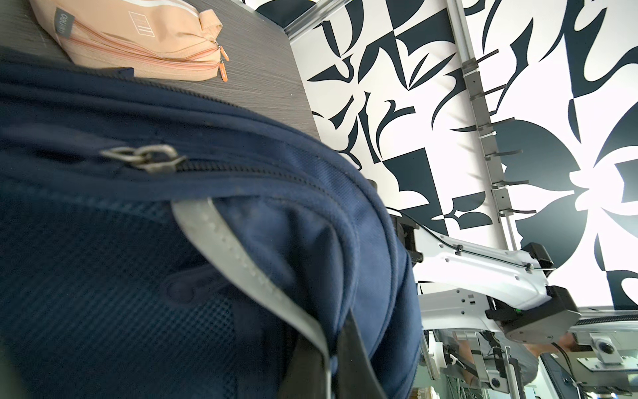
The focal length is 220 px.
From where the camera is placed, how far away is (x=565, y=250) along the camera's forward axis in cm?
60.2

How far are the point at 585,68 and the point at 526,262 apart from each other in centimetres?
53.6

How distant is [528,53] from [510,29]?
0.069m

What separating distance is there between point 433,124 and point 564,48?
0.997 feet

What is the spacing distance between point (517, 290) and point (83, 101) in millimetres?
403

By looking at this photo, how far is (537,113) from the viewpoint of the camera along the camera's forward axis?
559mm

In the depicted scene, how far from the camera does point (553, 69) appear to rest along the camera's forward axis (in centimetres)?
52.9

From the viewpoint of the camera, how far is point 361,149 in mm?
767

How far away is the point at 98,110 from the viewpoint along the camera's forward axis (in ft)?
0.216

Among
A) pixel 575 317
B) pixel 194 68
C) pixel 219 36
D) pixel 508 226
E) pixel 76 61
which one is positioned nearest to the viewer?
pixel 76 61

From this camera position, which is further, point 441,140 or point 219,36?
point 441,140

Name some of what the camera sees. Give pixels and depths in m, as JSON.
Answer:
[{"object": "peach-pink pencil pouch", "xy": [145, 37], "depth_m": 0.303}]

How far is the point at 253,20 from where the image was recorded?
567 mm

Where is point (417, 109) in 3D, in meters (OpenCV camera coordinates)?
(0.274, -0.230, 0.670)

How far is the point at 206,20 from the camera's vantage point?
0.372m

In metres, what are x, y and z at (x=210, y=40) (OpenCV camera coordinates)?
(-0.197, -0.240, 0.379)

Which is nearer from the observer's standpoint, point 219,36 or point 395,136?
point 219,36

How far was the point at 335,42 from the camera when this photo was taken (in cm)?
71.8
